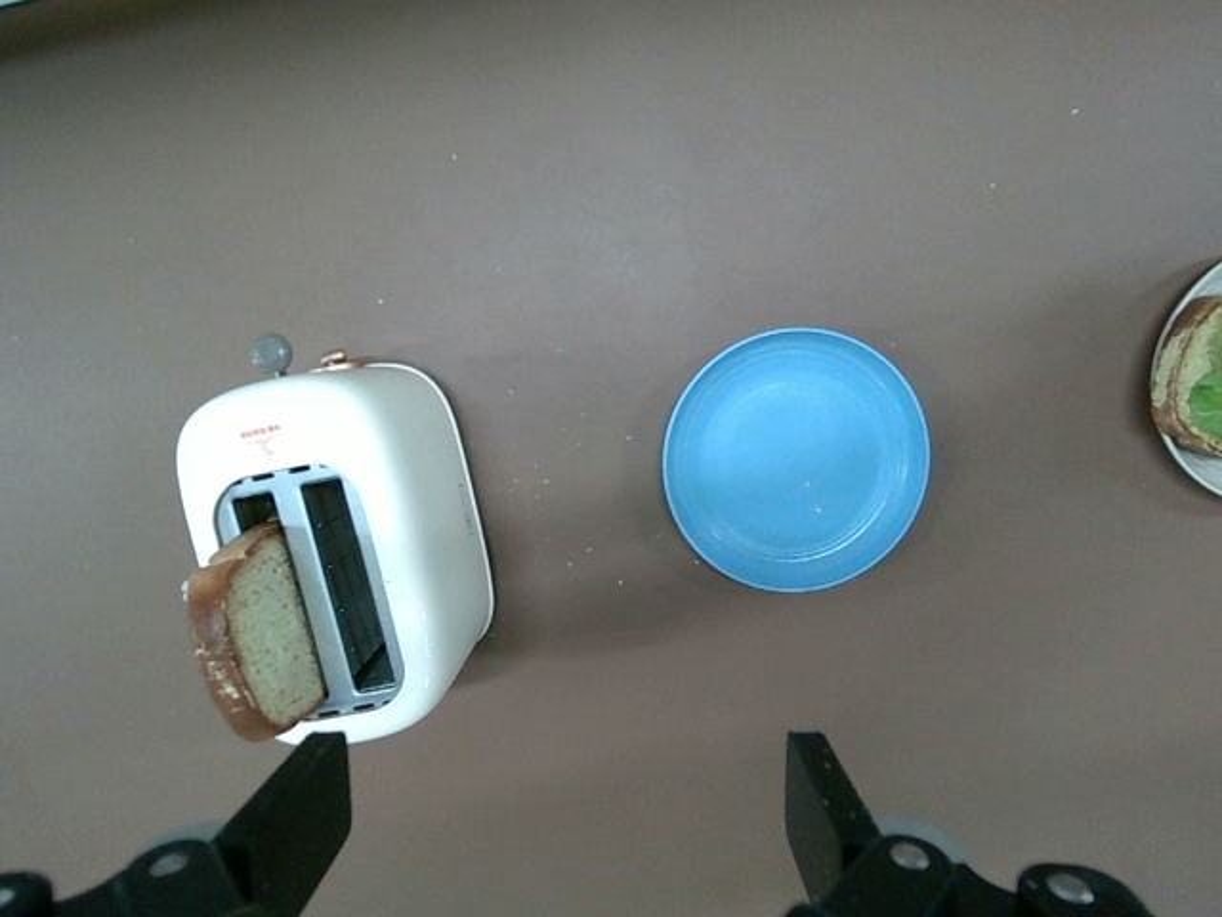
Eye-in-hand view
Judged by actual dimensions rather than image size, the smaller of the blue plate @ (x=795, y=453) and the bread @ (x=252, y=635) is the bread.
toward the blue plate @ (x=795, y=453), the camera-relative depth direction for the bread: farther
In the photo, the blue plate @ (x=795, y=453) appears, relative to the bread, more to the right.
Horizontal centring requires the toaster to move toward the right.
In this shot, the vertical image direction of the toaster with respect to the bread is up.
